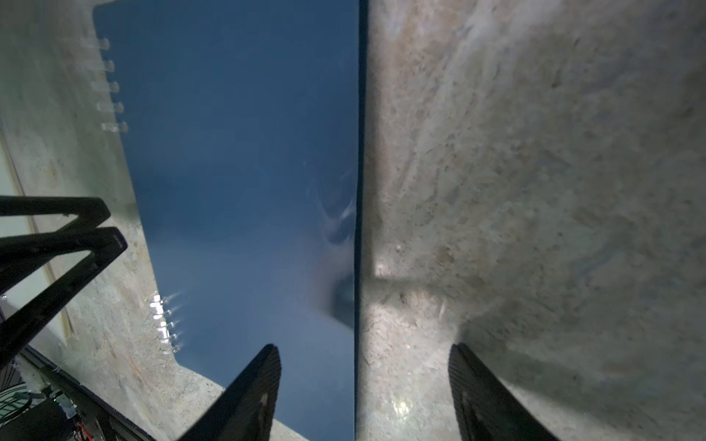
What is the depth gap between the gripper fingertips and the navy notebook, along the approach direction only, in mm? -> 56 mm
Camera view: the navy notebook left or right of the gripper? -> left
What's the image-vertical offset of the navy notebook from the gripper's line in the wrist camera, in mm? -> up 91 mm
